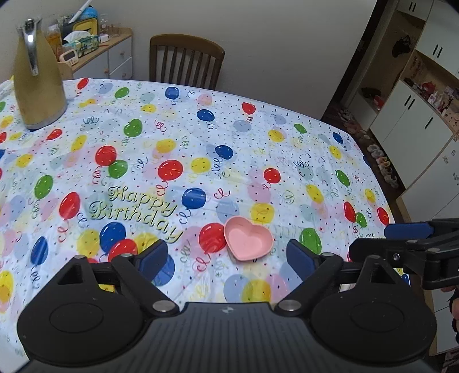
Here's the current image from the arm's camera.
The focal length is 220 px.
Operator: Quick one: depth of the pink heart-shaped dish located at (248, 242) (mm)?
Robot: 315 millimetres
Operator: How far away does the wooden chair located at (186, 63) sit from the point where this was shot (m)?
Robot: 1.03 metres
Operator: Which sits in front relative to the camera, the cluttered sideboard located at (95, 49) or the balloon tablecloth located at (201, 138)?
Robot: the balloon tablecloth
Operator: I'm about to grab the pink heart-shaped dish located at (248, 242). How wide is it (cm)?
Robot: 7 centimetres
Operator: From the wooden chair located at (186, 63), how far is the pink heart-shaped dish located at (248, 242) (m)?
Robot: 1.10 metres
